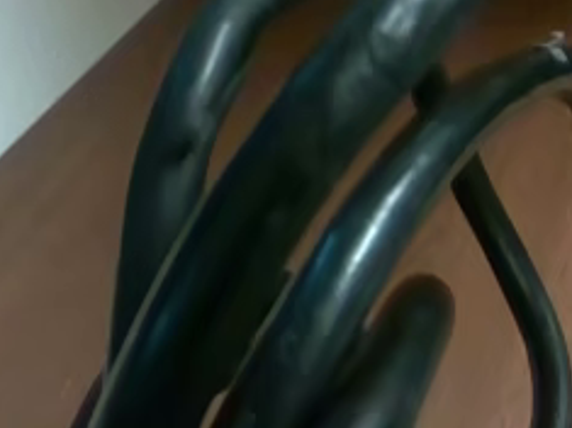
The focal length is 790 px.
Input: Checking: how far is the point at <205, 327> from my camera right now? Tell me briefly.
Output: 6.6 cm.
Input: Work out how far the point at <23, 283> is from the camera's viewpoint. Tell me briefly.
Output: Depth: 59.8 cm.
Input: Answer this for the image: the point at <30, 25> closer to the camera than the point at <475, 312>?
Output: No
Input: I'm wondering how far the point at <96, 249> is from the point at <83, 171>. Answer in a sentence.
Output: That's roughly 11.2 cm.
Input: Depth check: which is nearer the camera, the point at <37, 290> or the point at <83, 171>? Answer in a sentence.
Output: I'd say the point at <37, 290>.
Input: distance from camera to the point at <96, 249>? Tell me briefly.
Output: Depth: 61.7 cm.
Input: How far from the point at <37, 290> is the point at <30, 25>? Tell me briefly.
Output: About 30.5 cm.
Input: Not the pixel distance, the real one: how far is the point at <23, 283> from the point at <205, 327>? Answer in a sentence.
Output: It's about 57.0 cm.
